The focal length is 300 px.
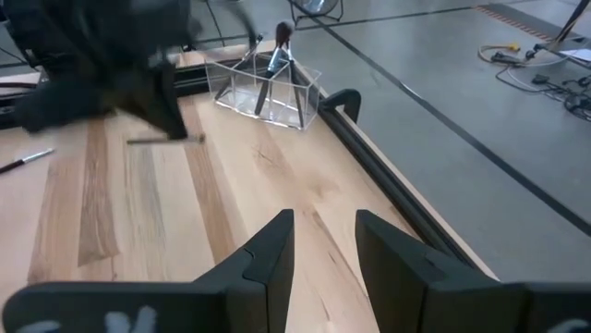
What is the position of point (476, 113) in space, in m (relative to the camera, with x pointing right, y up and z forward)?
(1.262, 0.379, 2.079)

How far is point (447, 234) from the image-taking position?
1.092 ft

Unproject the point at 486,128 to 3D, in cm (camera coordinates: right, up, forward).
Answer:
(125.0, 26.0, 195.8)

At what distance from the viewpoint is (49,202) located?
1.178ft

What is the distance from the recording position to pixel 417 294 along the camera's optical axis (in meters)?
0.062

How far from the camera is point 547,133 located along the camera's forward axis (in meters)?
1.940

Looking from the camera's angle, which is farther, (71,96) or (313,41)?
(313,41)

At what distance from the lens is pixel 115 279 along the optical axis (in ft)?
0.974

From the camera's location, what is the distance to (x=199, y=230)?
1.119 ft

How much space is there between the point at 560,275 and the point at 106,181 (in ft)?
5.404

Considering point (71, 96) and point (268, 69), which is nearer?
point (71, 96)

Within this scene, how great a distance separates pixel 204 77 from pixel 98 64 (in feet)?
1.060

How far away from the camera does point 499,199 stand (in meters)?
1.522

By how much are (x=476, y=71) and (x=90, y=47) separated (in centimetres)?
293.6

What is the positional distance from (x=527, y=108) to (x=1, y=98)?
2.732 m

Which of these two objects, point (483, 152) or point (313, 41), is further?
point (313, 41)

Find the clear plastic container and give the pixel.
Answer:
(268, 88)

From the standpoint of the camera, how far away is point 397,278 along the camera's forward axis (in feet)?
0.234
